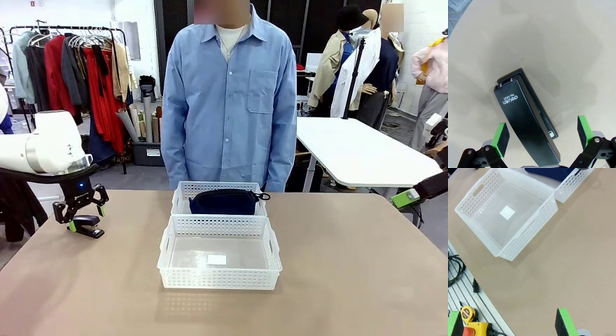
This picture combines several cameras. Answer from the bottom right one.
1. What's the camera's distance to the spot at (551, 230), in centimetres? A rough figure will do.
46 cm
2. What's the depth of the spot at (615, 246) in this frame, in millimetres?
377 mm
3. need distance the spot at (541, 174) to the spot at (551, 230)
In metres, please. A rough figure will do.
0.21 m
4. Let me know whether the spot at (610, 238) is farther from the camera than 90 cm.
no
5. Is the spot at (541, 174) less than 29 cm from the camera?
no
